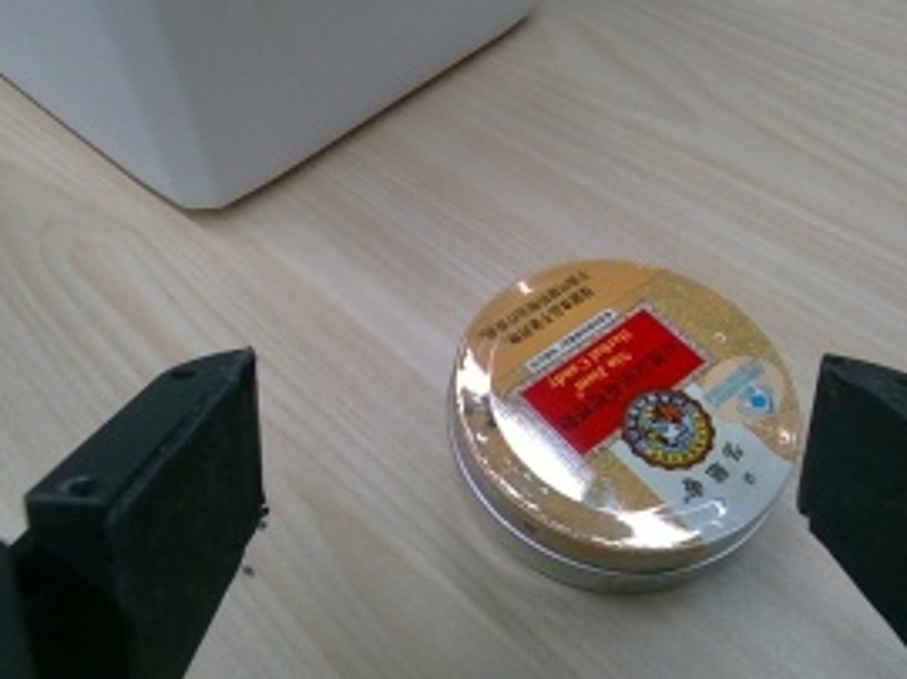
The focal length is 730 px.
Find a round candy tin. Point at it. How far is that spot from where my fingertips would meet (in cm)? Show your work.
Where the fingertips would meet: pixel (516, 378), depth ≈ 11.2 cm
Round candy tin: pixel (626, 418), depth ≈ 14.6 cm
Forward = object depth − fingertip depth = 14.6 − 11.2 = 3.4 cm
Right of the fingertips ≈ 2.5 cm
Down from the fingertips ≈ 1.0 cm
Straight-line distance = √(forward² + right² + down²) = √(3.4² + 2.5² + 1.0²) = 4.3 cm
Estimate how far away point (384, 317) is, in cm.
19.1
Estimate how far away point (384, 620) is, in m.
0.146
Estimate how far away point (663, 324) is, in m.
0.161
